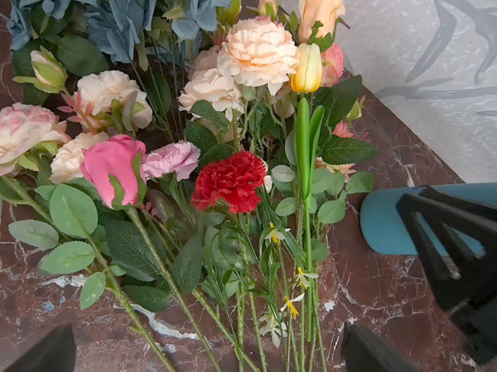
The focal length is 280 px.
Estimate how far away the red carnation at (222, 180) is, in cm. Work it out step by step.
True size ~ 5.9 cm
Edges: (197, 178), (262, 184)
Size in pixels = sqrt((262 - 197)**2 + (184 - 178)**2) = 65 px
Distance from the camera = focal length * true size / size in pixels = 280 * 5.9 / 65 = 25.4 cm
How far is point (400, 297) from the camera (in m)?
0.477
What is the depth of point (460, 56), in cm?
43.3
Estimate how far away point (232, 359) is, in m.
0.337
